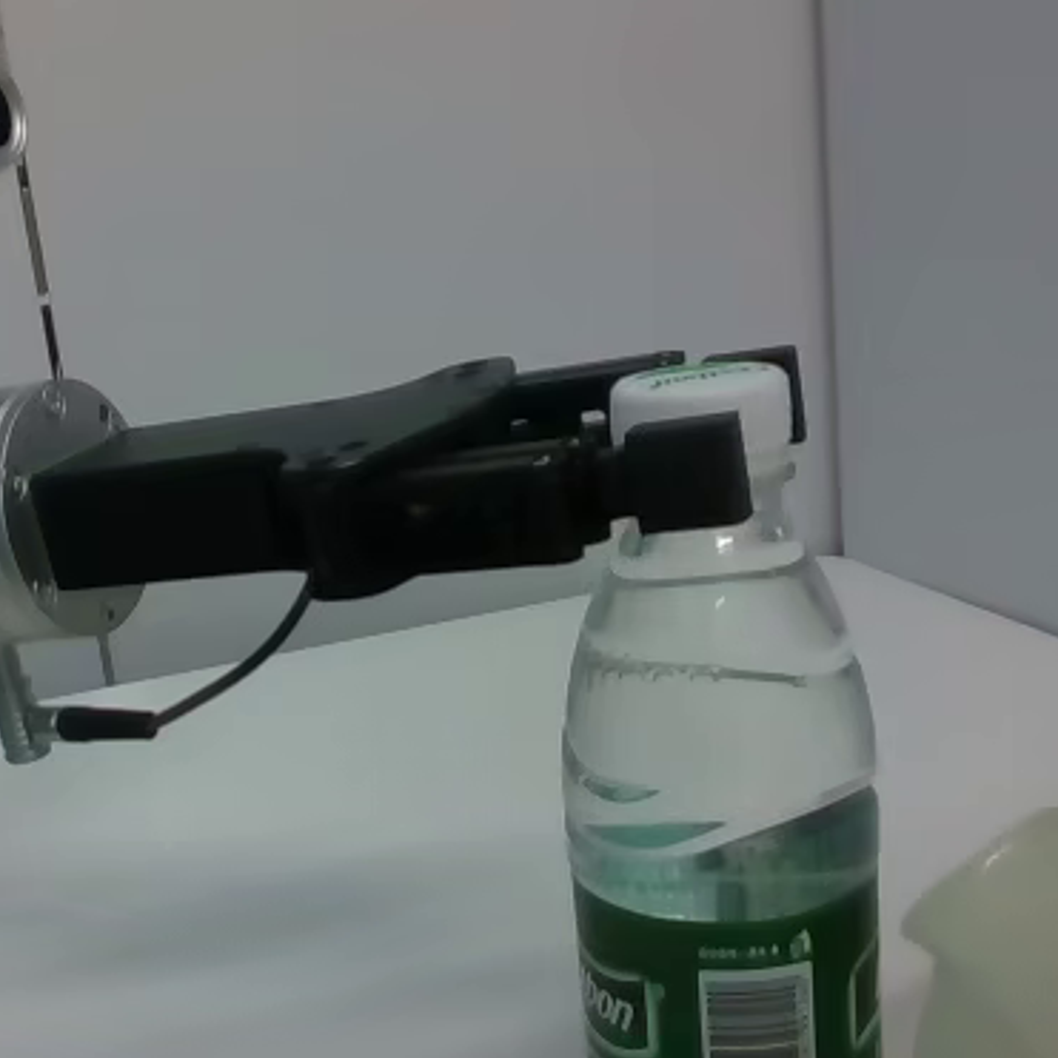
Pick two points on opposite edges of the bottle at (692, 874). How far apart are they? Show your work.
Real span: about 5.7 cm
Endpoints: (575, 876), (877, 872)
Span in the image = sqrt((877 - 575)^2 + (876 - 872)^2) = 302 px
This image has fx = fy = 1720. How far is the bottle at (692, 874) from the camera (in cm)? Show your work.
Depth = focal length * real span / span in the image = 1720 * 5.7 / 302 = 32.5 cm
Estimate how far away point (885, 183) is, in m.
0.736
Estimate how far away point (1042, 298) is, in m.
0.658
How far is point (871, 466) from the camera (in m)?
0.788
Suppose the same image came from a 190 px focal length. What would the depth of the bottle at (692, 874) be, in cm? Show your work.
Depth = focal length * real span / span in the image = 190 * 5.7 / 302 = 3.6 cm
